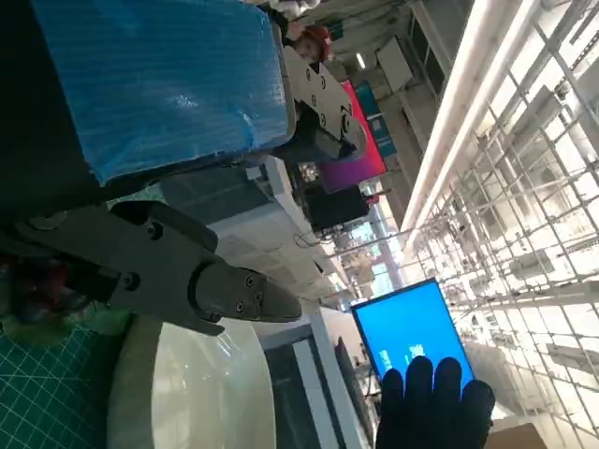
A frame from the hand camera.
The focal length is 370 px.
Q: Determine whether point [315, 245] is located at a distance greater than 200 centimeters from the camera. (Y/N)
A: Y.
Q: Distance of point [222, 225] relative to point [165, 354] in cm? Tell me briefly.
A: approx 159 centimeters
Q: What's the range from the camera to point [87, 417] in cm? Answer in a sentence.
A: I'd say 24 centimeters.
